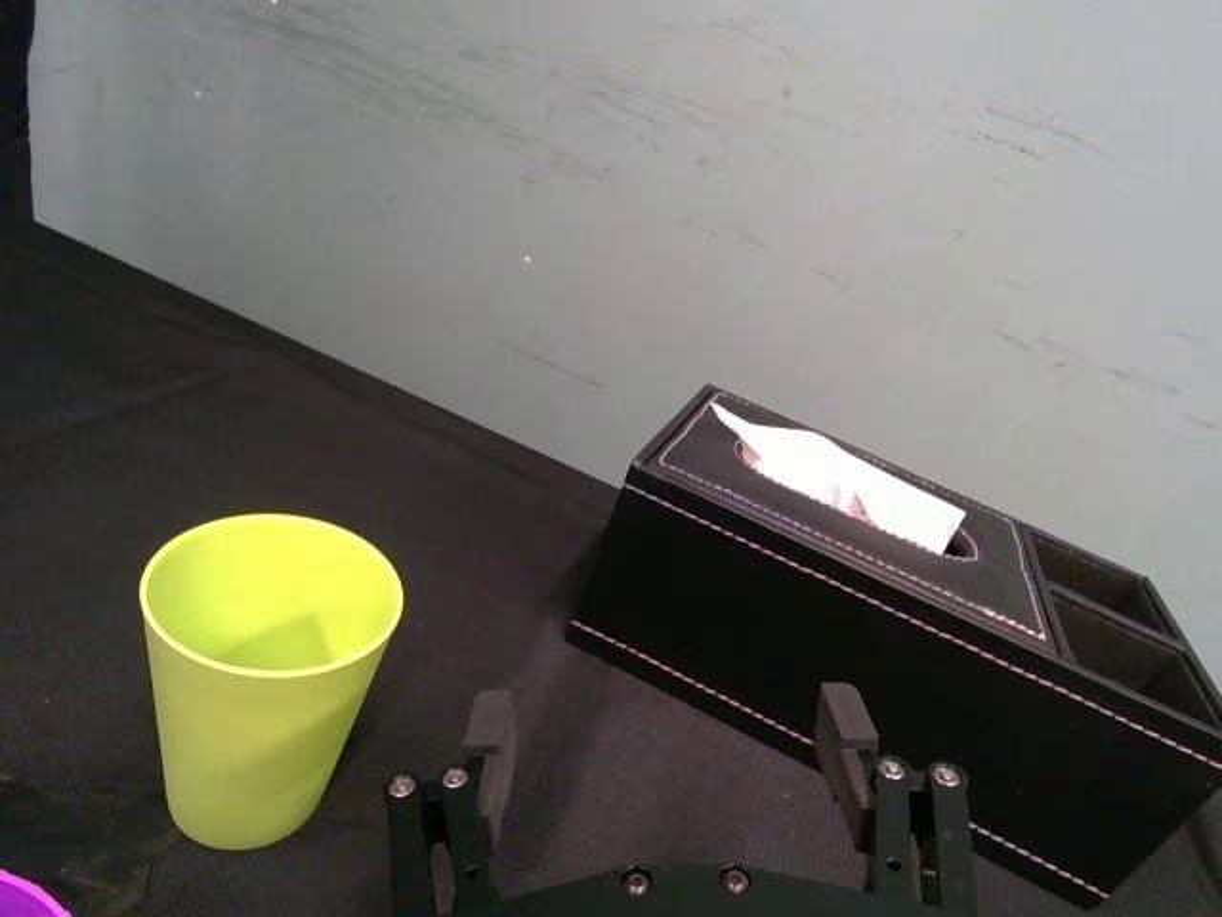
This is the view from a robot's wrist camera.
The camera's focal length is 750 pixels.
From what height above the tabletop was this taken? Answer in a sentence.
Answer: It's 22.6 cm up.
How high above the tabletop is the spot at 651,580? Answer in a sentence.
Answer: Its height is 5.0 cm.
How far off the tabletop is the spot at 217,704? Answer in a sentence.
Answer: It's 7.1 cm up.
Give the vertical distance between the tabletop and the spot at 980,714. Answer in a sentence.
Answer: Its height is 6.2 cm.
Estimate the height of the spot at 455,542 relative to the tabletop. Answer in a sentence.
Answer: Its height is 0.0 cm.
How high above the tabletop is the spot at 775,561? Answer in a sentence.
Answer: Its height is 8.3 cm.
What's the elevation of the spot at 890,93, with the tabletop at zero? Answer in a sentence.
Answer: Its height is 27.0 cm.
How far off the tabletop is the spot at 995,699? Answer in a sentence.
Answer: Its height is 7.0 cm.
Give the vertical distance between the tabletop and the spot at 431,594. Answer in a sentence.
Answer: Its height is 0.0 cm.
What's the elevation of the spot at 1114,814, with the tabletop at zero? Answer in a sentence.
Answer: Its height is 4.8 cm.
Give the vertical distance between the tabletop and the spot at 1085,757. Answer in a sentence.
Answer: Its height is 6.5 cm.
